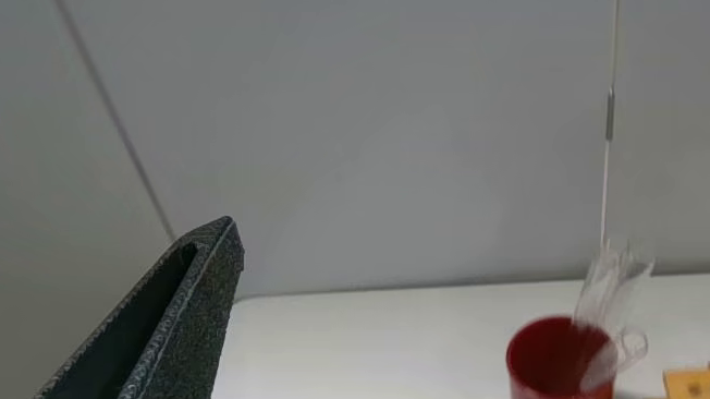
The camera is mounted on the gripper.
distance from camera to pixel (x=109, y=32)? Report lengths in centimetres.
59.2
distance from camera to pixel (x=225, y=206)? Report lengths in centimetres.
68.5
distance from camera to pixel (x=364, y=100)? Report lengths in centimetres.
59.4
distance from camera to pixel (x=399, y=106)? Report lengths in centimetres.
59.2
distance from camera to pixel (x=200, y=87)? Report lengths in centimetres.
61.1
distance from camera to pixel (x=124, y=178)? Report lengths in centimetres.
67.7
